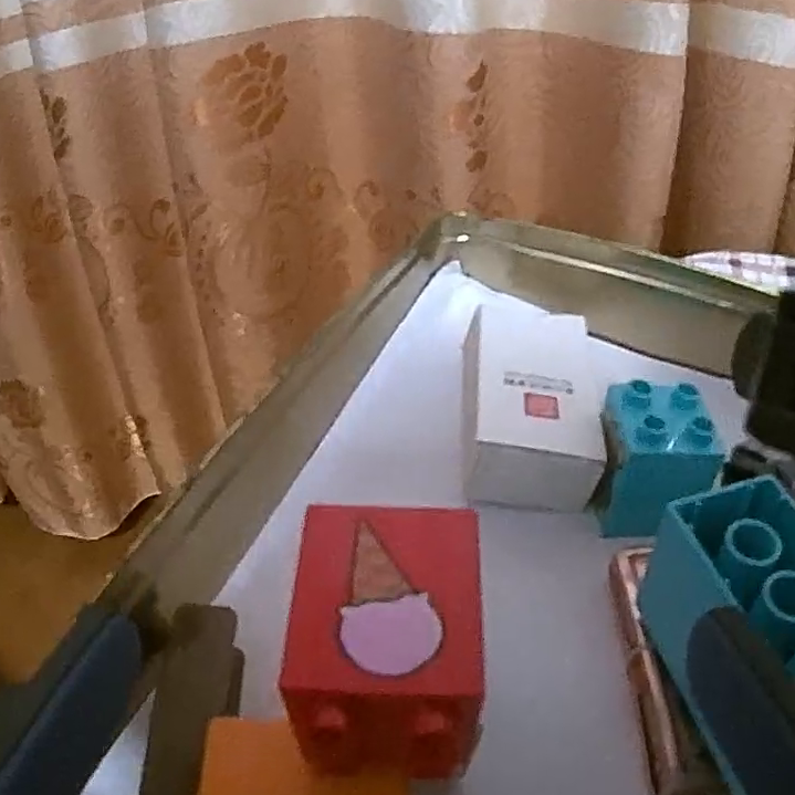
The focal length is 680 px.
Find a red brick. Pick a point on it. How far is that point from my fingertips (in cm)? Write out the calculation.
Where the fingertips would meet: pixel (409, 600), depth ~ 13.1 cm
Red brick: pixel (385, 641), depth ~ 10.1 cm
Forward = object depth - fingertip depth = 10.1 - 13.1 = -3.0 cm
Right of the fingertips ~ -0.4 cm
Down from the fingertips ~ -0.1 cm
Total distance = sqrt(forward**2 + right**2 + down**2) = sqrt((-3.0)**2 + (-0.4)**2 + (-0.1)**2) = 3.0 cm
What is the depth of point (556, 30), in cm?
40.4
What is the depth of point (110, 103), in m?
0.491
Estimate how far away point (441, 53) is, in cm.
36.9
